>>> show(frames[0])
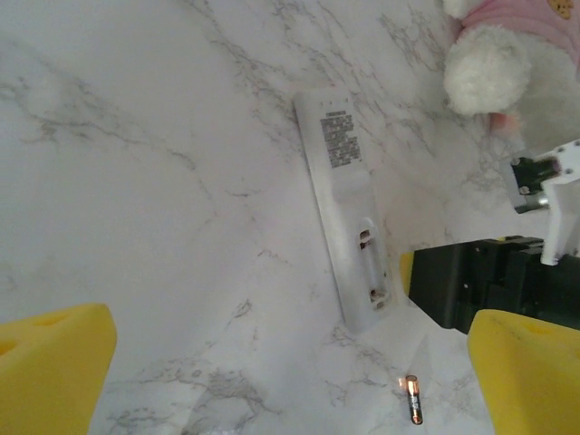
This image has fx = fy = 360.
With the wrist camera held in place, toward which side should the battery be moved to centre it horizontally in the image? left
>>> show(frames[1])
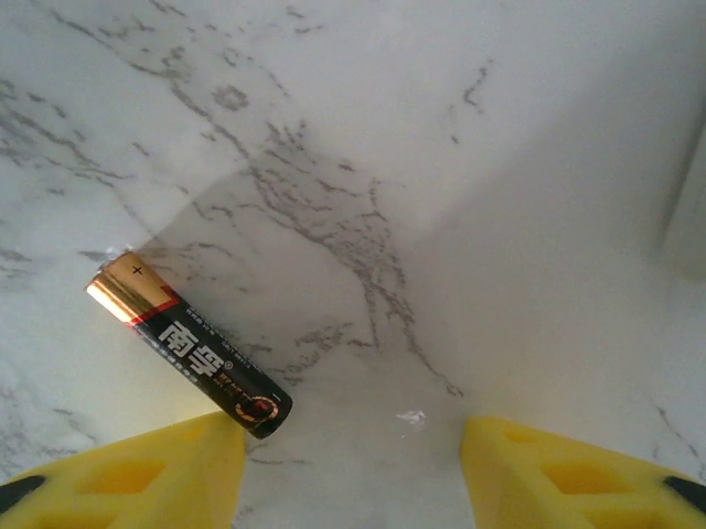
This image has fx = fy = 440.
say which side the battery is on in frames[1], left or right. left
